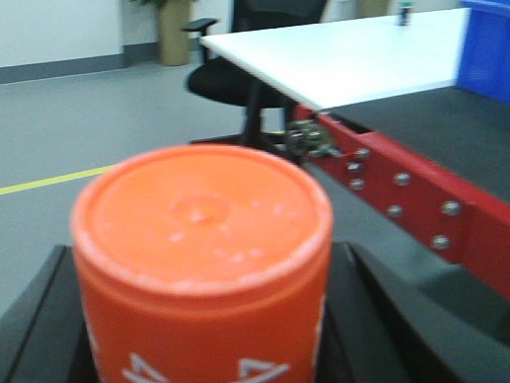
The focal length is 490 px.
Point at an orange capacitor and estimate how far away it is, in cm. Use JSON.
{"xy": [201, 257], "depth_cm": 7.7}
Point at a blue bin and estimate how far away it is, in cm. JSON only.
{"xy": [488, 45], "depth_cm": 90.9}
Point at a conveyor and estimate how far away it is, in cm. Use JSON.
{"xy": [416, 168], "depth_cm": 71.9}
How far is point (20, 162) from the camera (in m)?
3.109
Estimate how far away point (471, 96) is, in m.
0.962
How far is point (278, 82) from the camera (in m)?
1.220
